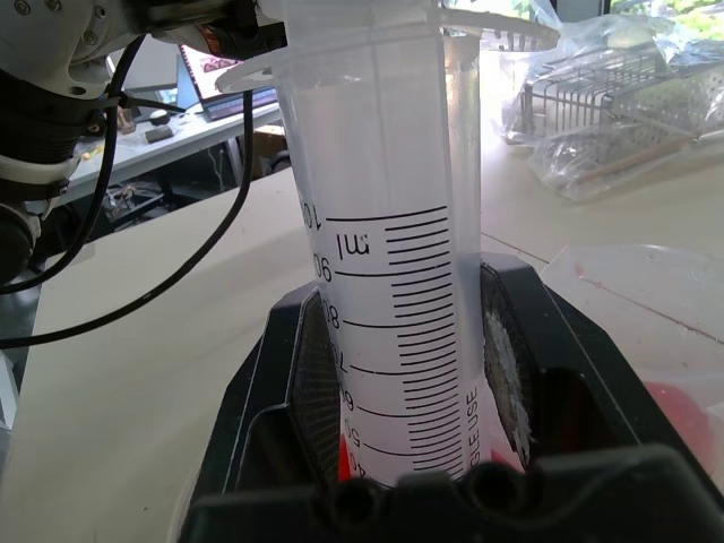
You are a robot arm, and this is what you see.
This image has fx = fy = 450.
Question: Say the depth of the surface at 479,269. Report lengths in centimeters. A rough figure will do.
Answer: 9

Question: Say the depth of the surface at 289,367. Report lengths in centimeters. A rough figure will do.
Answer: 7

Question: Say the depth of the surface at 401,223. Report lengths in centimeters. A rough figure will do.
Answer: 7

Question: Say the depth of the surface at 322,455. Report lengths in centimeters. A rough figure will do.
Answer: 7

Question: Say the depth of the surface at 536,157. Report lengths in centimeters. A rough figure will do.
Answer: 46

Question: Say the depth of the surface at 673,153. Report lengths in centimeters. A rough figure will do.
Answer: 39

